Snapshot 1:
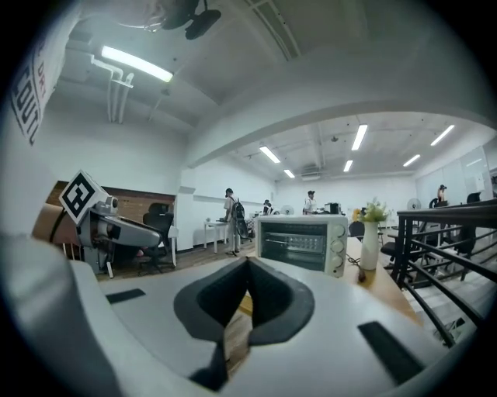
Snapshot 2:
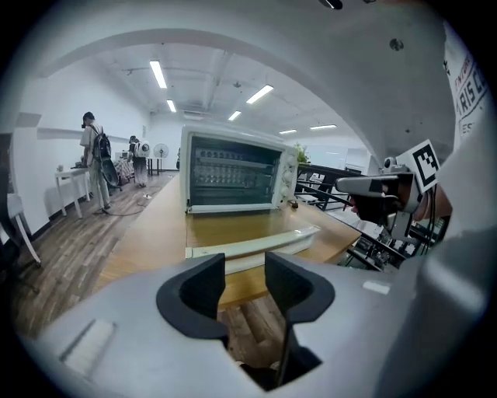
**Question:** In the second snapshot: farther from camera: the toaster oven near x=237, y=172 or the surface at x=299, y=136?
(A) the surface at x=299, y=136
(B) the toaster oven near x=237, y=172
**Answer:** (A)

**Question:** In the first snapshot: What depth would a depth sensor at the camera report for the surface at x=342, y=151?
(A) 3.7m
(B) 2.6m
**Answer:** (A)

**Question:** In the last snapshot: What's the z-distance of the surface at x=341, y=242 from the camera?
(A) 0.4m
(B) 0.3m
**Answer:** (B)

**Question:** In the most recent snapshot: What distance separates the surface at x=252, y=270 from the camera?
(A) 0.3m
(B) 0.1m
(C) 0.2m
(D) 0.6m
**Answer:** (C)

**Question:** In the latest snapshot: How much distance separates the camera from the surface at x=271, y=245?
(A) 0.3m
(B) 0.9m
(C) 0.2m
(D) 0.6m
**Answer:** (C)

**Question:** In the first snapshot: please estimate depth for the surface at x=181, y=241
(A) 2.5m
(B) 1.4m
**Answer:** (A)

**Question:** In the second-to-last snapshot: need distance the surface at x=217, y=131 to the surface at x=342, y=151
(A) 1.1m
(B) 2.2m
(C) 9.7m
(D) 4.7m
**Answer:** (D)

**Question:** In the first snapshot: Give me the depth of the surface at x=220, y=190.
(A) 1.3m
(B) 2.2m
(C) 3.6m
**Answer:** (C)

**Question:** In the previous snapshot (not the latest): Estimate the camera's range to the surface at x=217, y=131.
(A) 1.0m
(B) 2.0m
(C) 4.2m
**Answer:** (B)

